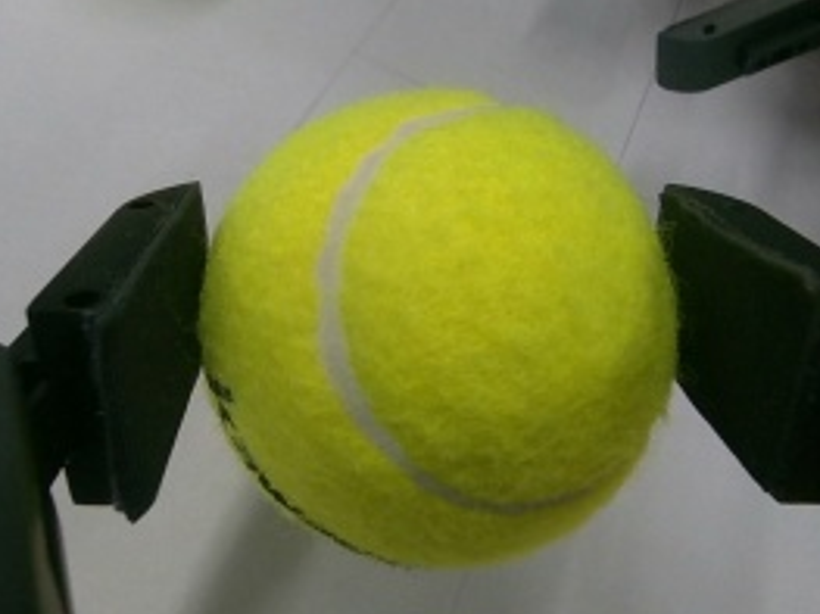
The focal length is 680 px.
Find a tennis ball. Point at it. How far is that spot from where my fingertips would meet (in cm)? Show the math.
Where the fingertips would meet: pixel (416, 260), depth ≈ 10.8 cm
Tennis ball: pixel (438, 313), depth ≈ 7.8 cm
Ahead = object depth - fingertip depth = 7.8 - 10.8 = -3.0 cm
Right of the fingertips ≈ 0.1 cm
Down from the fingertips ≈ 0.7 cm
Straight-line distance = √(ahead² + right² + down²) = √((-3.0)² + 0.1² + 0.7²) = 3.1 cm
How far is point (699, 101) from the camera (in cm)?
24.2
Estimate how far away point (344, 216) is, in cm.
8.4
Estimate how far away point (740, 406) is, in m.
0.09
